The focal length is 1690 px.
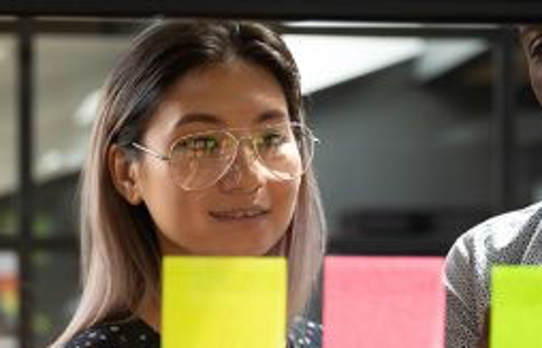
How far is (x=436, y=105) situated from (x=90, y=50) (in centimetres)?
538

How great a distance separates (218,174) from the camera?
161 centimetres

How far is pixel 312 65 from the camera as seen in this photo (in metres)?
1.87

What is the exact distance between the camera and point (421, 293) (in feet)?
4.93

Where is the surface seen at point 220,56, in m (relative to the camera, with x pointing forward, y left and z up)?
(1.62, 0.05, 0.11)

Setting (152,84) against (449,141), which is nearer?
(152,84)

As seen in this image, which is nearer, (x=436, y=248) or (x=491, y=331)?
(x=491, y=331)

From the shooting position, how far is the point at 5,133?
6.58 m

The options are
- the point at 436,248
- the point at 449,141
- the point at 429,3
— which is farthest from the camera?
the point at 449,141

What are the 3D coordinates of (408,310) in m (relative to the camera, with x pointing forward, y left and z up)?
(1.50, -0.12, -0.12)

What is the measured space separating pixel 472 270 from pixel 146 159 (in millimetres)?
333

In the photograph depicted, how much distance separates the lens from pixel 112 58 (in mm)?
1826

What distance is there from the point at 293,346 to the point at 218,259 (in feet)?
0.36

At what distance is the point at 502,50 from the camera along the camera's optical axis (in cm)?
640

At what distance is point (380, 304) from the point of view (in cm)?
150

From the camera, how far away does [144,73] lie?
1.63m

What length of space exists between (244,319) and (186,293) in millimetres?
55

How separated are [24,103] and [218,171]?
14.0 feet

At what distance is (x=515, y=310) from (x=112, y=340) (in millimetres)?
376

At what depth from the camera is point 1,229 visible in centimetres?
519

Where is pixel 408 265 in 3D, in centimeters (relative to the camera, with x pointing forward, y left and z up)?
(150, -12, -8)

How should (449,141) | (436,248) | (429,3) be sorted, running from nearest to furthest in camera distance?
(429,3)
(436,248)
(449,141)

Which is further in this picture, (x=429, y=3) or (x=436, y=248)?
(x=436, y=248)
